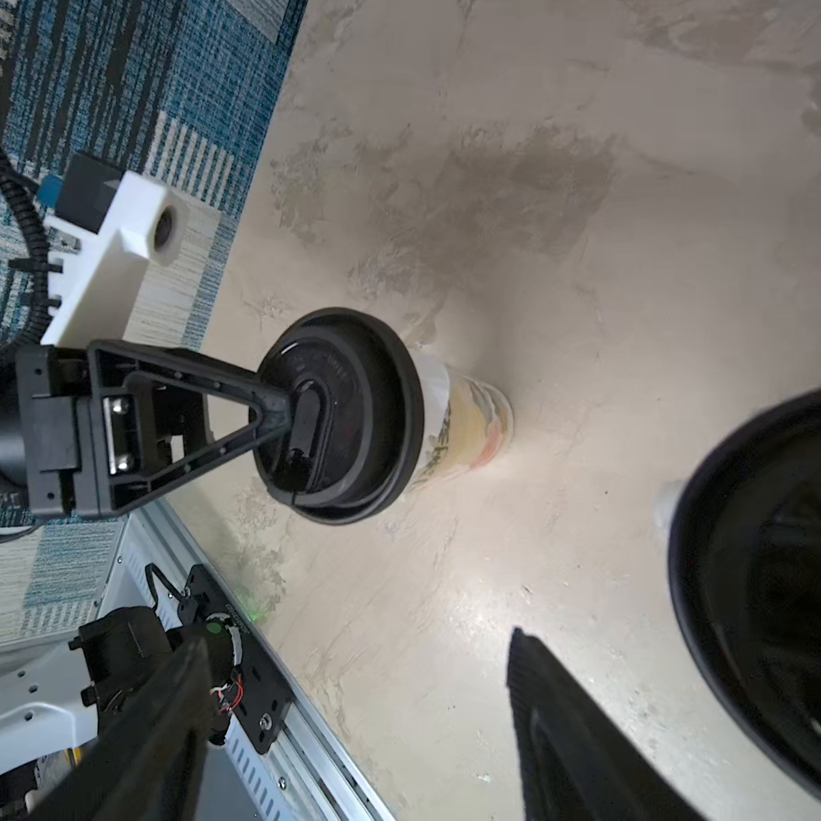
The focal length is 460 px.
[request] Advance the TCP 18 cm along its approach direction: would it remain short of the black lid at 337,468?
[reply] no
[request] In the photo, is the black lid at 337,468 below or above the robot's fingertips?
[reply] above
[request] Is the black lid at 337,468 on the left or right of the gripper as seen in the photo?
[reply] left
